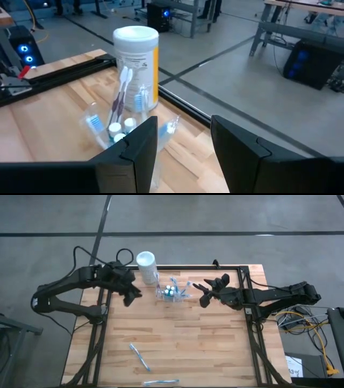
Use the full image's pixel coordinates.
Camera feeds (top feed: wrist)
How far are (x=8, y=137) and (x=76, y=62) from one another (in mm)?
379

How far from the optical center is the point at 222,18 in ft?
14.668

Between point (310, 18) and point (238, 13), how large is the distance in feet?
5.792

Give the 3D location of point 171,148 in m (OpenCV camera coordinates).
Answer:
(0.000, 0.125, 0.412)

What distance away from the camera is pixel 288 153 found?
6.3 cm

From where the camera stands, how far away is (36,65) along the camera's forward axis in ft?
6.424

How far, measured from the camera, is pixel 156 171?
1.198ft

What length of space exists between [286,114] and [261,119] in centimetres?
30.9

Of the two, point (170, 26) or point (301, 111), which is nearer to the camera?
point (301, 111)

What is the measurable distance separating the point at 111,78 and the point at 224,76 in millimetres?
1976

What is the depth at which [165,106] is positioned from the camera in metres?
0.529

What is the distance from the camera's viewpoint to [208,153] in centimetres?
40.6

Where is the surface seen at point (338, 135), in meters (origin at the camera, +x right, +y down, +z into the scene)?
(1.554, 0.379, 1.610)

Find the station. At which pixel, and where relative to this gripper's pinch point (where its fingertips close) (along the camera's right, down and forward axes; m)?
(185,133), offset (0.027, 0.080, 0.340)

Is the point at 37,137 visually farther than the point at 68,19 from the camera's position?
No

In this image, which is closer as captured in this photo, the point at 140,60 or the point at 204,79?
the point at 140,60

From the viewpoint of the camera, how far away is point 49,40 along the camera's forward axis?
298.9 centimetres

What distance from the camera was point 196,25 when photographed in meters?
3.452
